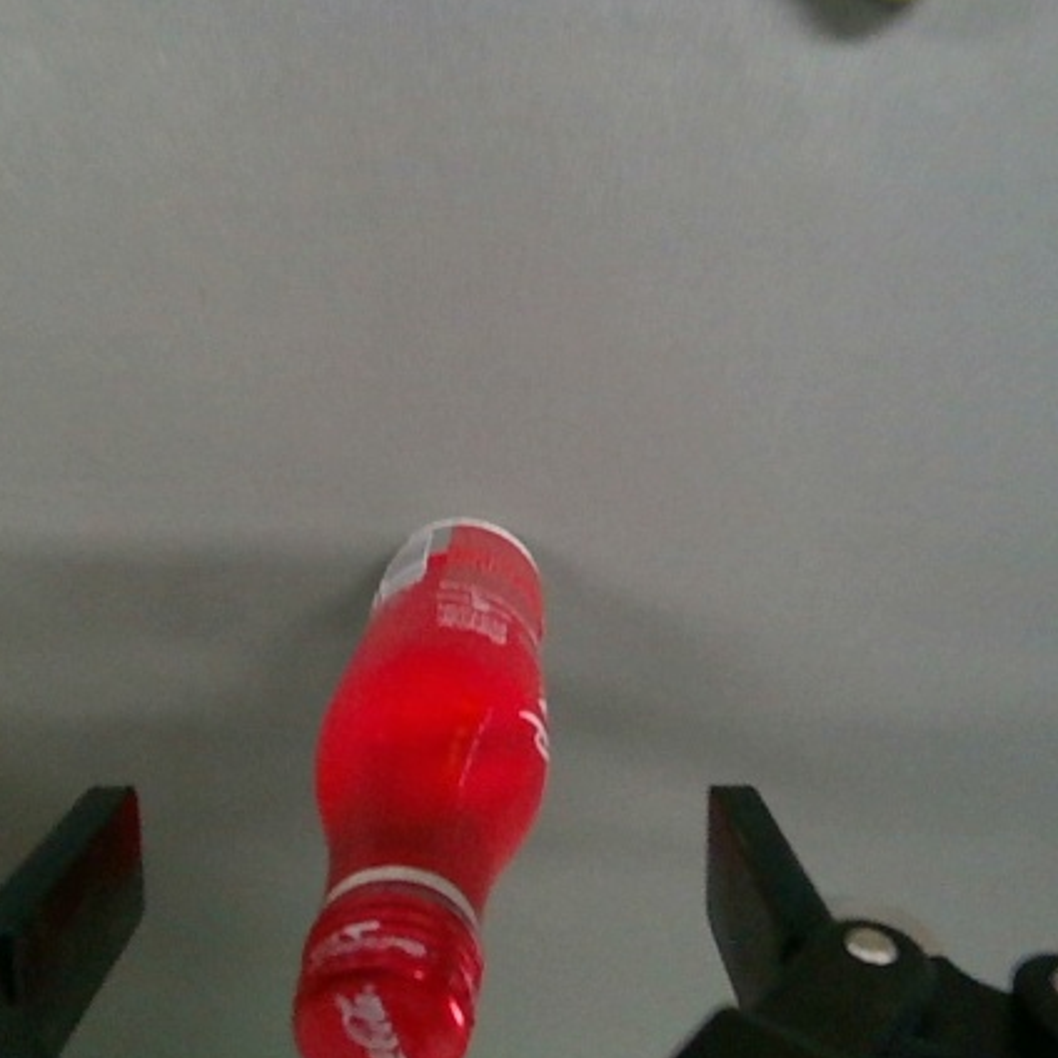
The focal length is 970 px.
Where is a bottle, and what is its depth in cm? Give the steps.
Pixel: (437, 742)
Edges: (317, 789), (535, 808)
Span in the image = sqrt((535 - 317)**2 + (808 - 789)**2) = 219 px
Real span ~ 4.1 cm
Distance = focal length * real span / span in the image = 970 * 4.1 / 219 = 18.2 cm
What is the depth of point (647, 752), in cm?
32.2
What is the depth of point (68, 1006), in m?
0.116
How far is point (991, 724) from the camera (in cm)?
31.8
